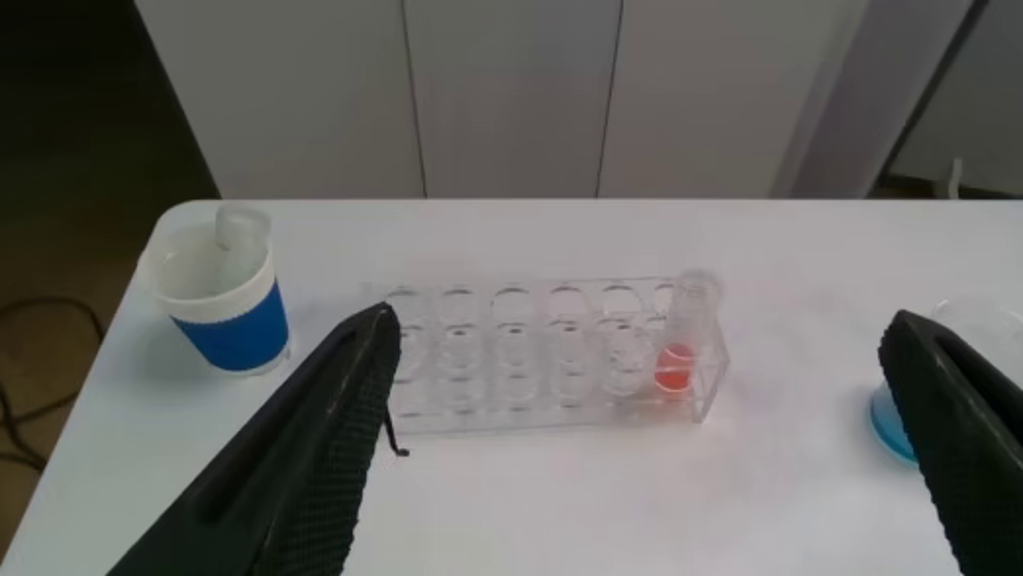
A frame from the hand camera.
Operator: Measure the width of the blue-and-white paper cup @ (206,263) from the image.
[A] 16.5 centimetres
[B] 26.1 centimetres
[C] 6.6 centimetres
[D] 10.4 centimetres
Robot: C
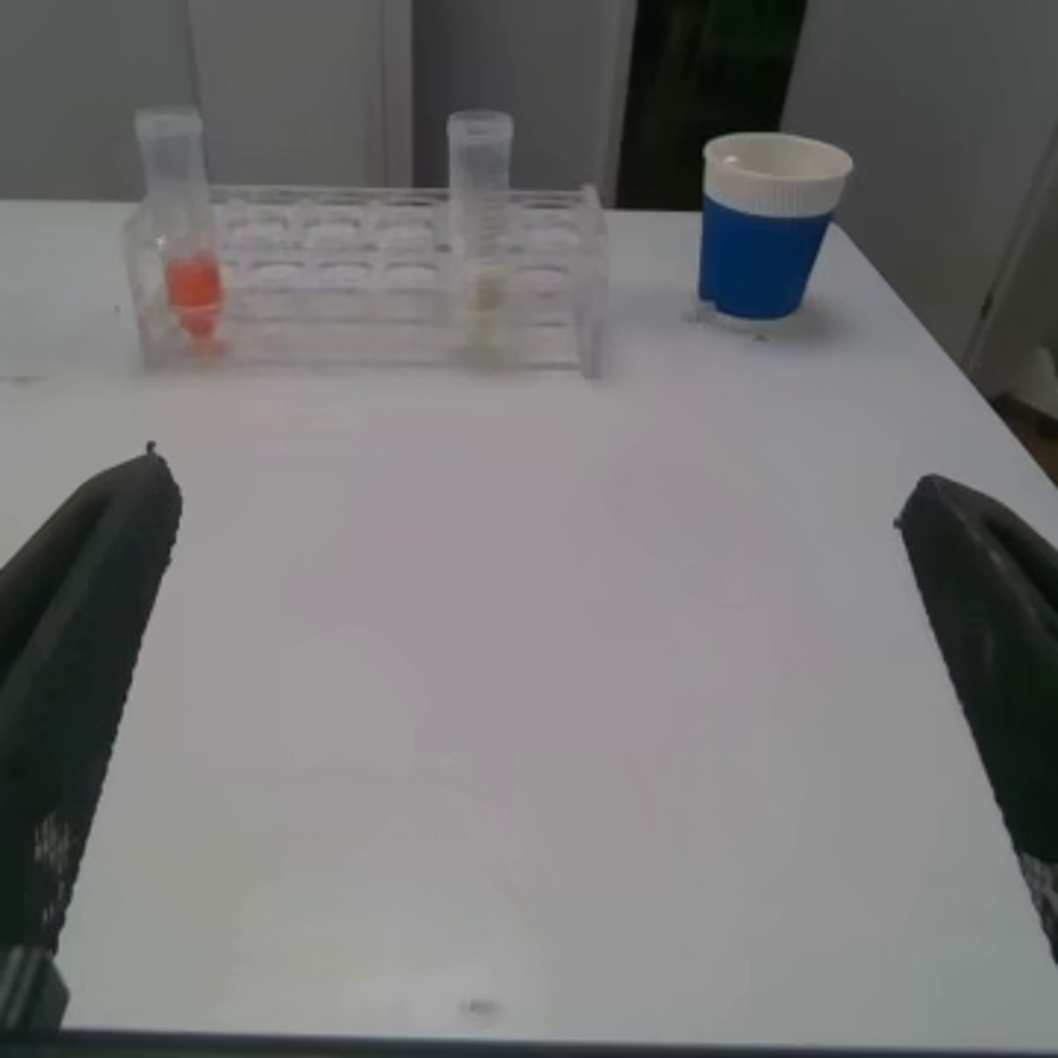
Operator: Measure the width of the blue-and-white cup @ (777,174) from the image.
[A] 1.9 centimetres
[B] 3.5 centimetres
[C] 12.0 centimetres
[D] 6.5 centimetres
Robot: D
